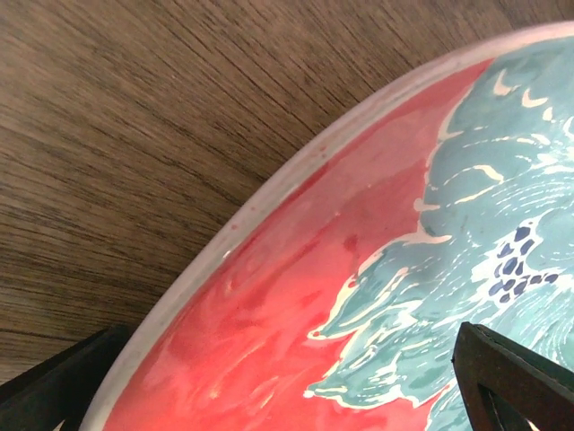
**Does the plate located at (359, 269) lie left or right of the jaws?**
right

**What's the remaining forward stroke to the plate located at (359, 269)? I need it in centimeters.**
1.1 cm

